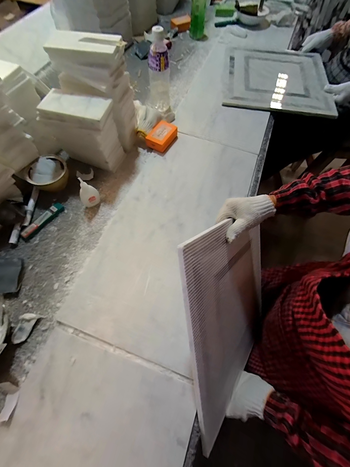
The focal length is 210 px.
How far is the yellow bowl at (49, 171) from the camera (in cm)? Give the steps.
Opposite edges: (25, 174), (68, 174)
Real size ~ 11.5 cm
Apparent size = 68 - 25 = 43 px
Distance from the camera = focal length * real size / apparent size = 210 * 11.5 / 43 = 56.2 cm
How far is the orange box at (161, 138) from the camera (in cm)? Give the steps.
Opposite edges: (172, 123), (151, 149)
Real size ~ 10.2 cm
Apparent size = sqrt((172 - 151)**2 + (149 - 123)**2) = 33 px
Distance from the camera = focal length * real size / apparent size = 210 * 10.2 / 33 = 64.9 cm
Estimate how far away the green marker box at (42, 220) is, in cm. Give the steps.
Opposite edges: (22, 238), (62, 204)
Real size ~ 13.1 cm
Apparent size = sqrt((62 - 22)**2 + (238 - 204)**2) = 52 px
Distance from the camera = focal length * real size / apparent size = 210 * 13.1 / 52 = 52.9 cm
